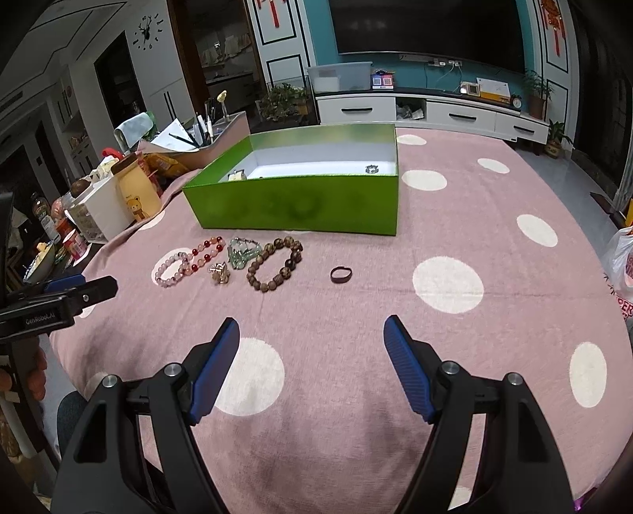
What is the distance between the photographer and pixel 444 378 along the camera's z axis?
66mm

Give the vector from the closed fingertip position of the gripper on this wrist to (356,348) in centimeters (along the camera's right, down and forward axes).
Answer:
(3.3, 3.5, 4.8)

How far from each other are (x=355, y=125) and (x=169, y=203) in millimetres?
399

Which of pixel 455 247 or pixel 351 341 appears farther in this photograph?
pixel 455 247

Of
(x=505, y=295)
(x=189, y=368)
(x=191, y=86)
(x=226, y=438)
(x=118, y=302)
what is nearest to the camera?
(x=189, y=368)

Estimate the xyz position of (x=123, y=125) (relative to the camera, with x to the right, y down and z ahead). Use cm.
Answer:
(-52.7, -36.4, 44.6)

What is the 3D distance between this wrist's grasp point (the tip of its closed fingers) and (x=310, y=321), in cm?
7.6

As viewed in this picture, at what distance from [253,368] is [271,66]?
236.1 centimetres

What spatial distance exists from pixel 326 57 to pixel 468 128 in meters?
1.300

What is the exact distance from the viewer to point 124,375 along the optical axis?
0.177 m

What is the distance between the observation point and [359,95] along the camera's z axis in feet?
4.892

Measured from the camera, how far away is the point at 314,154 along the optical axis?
420 mm

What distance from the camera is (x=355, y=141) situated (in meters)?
0.382

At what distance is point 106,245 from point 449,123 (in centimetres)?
206.9

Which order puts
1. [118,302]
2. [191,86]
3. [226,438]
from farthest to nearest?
[191,86] → [118,302] → [226,438]

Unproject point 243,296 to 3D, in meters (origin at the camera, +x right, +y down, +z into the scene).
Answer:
(-0.069, 0.040, 0.235)

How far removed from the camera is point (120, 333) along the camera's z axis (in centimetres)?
21.8

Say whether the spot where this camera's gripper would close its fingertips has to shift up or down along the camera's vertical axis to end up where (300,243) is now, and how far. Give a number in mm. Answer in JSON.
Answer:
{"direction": "up", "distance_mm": 51}

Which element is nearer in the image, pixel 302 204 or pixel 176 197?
pixel 302 204

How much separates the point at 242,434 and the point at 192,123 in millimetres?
752

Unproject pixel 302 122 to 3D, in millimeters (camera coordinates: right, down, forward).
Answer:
(-87, -1066, 1725)

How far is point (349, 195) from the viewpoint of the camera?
0.780 ft

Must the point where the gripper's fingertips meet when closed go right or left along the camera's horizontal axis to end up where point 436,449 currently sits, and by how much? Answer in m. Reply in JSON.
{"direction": "right", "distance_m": 0.030}

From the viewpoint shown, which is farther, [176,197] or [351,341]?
[176,197]

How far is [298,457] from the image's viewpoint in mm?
122

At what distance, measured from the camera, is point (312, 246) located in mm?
270

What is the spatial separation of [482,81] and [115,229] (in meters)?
2.493
